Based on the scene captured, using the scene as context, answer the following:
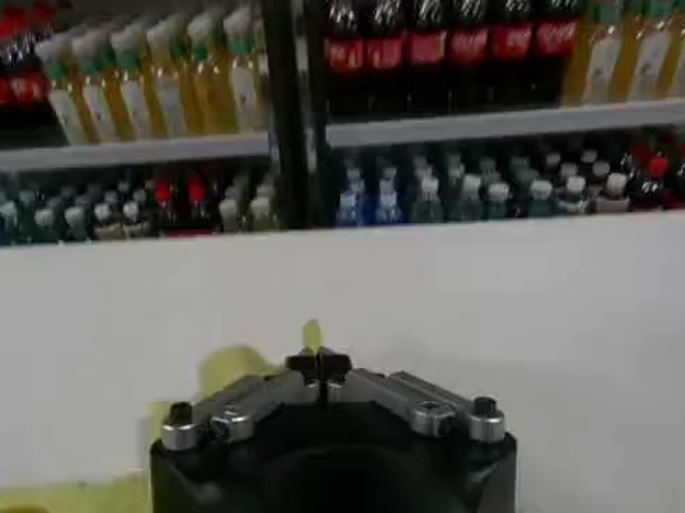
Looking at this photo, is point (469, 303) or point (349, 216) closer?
point (469, 303)

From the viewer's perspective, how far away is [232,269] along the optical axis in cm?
36.9

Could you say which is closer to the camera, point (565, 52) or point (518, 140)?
point (565, 52)

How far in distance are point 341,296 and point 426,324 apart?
0.211 feet

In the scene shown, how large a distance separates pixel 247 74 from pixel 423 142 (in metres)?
0.431

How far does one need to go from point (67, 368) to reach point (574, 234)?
1.261 feet

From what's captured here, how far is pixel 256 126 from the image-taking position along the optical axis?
0.862 metres

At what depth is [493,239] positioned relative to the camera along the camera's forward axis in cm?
38.5

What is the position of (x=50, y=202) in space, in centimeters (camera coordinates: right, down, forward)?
(-68.2, -12.6, 102.7)

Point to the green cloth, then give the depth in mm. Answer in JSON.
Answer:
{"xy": [309, 335], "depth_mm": 301}

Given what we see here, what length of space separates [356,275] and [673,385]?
0.200 meters

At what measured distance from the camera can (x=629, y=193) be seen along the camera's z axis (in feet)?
2.997

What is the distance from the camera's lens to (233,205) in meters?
0.950

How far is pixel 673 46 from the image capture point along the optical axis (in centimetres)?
80.1

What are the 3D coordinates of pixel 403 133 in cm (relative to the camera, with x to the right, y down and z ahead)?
(10.8, -22.1, 84.7)

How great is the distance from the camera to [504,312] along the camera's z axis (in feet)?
1.021

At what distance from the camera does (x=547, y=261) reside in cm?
35.5

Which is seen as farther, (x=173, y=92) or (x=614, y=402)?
(x=173, y=92)
